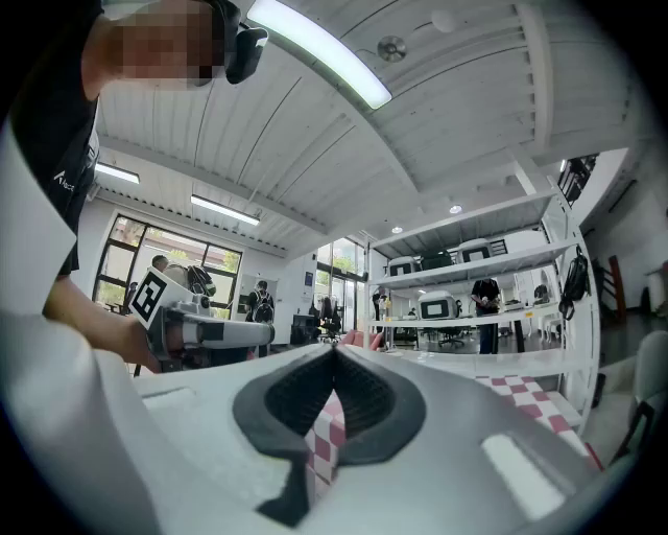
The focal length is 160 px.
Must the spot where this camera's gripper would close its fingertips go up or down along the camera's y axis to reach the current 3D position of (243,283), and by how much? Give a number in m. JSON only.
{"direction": "down", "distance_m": 0.409}

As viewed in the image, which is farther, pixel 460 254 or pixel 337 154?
pixel 337 154

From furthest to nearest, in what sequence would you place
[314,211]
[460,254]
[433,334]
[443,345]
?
[433,334] → [443,345] → [314,211] → [460,254]

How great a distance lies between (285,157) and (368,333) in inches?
95.10

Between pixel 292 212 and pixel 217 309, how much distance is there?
313.5 cm

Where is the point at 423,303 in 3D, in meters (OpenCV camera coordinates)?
(0.813, 0.342, 1.311)

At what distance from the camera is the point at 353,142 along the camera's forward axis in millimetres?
1613

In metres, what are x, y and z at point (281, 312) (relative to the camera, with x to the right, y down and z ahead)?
(-1.478, 1.306, 4.173)

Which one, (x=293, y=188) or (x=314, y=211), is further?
(x=314, y=211)

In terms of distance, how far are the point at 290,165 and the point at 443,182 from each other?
7.130 feet

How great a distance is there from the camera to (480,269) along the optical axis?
1105 mm

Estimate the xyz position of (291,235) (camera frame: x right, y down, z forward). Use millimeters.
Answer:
(-1102, -790, 3958)

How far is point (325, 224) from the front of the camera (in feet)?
11.11

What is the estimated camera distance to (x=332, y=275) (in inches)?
235.86

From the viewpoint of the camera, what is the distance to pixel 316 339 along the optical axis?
475.8 cm

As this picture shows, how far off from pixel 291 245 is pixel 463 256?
13.482 feet

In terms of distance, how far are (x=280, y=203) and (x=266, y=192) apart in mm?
341

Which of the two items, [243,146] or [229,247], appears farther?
[229,247]

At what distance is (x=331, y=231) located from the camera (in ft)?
11.07

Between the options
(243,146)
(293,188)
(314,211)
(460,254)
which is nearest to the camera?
(460,254)

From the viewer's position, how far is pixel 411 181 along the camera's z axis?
1.86 metres

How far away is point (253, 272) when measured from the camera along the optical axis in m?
4.04

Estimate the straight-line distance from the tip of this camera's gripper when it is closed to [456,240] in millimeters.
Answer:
2057

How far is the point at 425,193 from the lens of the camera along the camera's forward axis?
2.00 meters

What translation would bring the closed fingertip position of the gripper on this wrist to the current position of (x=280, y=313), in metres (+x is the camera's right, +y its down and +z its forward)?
(-1.492, 1.275, 4.036)

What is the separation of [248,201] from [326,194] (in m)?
1.30

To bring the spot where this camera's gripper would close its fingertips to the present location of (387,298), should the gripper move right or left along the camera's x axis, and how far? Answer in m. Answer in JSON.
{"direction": "right", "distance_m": 0.568}
